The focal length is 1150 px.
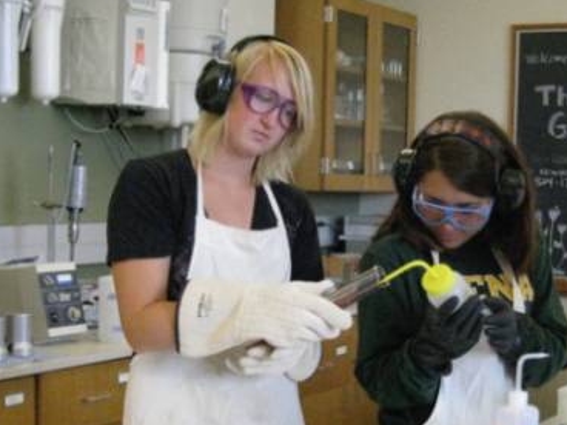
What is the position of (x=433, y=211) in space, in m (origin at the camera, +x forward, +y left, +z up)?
(2.15, -0.28, 0.00)

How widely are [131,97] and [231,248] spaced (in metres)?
1.89

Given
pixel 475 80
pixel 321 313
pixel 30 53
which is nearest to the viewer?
pixel 321 313

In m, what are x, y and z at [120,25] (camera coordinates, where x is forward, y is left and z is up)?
(3.95, 0.55, 0.63)

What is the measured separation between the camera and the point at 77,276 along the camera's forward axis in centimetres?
401

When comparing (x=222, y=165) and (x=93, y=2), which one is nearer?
(x=222, y=165)

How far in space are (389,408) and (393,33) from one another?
12.7 feet

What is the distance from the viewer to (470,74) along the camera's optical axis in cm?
584

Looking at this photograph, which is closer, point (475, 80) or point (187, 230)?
point (187, 230)

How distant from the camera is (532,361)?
2155 mm

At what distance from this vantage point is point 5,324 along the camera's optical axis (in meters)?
3.33

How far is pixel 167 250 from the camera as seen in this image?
2130 mm

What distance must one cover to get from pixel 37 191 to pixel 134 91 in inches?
19.4

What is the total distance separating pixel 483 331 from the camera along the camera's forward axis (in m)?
2.05

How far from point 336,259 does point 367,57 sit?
100cm

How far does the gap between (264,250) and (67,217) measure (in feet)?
6.62

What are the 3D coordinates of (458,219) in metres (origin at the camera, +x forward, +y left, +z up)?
(2.15, -0.33, -0.01)

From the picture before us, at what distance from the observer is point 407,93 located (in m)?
5.94

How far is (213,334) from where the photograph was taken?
6.67ft

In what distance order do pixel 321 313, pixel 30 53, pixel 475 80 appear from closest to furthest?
pixel 321 313 → pixel 30 53 → pixel 475 80

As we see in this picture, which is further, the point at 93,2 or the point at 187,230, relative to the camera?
the point at 93,2

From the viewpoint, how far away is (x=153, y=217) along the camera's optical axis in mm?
2120

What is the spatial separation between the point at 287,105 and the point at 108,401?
5.18 ft
